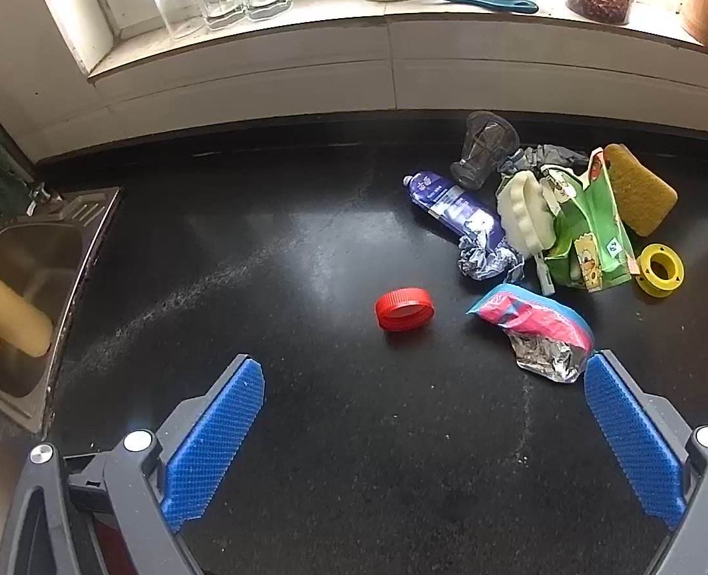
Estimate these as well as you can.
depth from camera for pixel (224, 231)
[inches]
roughly 17.9 inches

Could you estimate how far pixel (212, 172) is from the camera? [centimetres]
roughly 51.0 centimetres

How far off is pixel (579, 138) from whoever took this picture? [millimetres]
roughly 408 millimetres

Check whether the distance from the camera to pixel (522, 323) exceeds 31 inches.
no

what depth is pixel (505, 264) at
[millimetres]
roughly 345 millimetres

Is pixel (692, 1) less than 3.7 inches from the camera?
no

